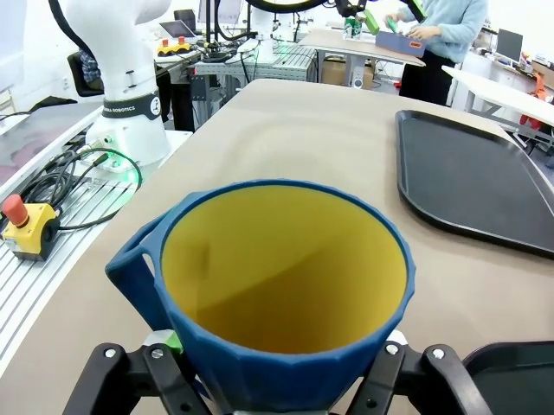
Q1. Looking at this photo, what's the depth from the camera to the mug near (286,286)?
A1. 5.4in.

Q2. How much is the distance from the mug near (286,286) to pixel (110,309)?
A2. 5.7in.

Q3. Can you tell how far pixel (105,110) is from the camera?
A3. 21.0in.

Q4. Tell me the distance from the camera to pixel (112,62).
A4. 18.2in.

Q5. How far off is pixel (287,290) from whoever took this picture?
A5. 5.5in.

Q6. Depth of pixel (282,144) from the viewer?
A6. 16.2in.

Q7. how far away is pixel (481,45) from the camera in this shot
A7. 135.2in.

